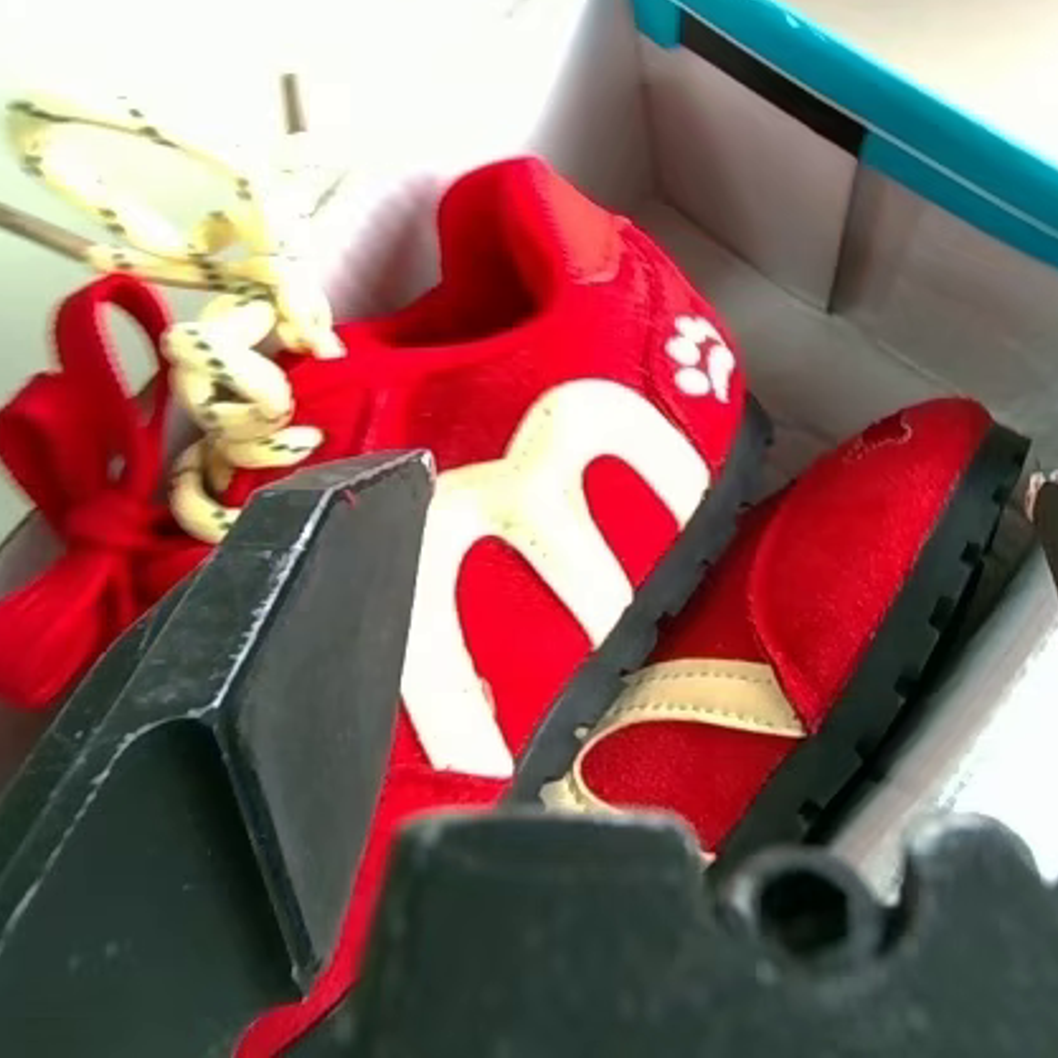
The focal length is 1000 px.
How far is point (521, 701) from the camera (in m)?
0.154
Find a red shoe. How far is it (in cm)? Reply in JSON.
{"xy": [762, 716], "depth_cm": 15.1}
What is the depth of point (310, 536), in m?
0.072
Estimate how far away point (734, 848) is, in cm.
14.4
